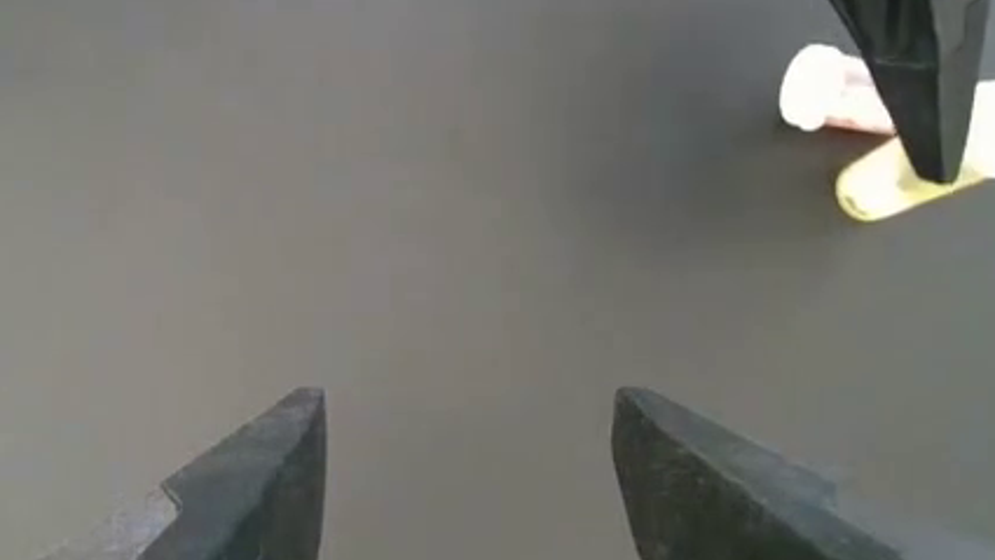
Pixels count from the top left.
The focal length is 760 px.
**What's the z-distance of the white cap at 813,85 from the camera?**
~25.9 centimetres

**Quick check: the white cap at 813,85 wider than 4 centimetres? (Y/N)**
N

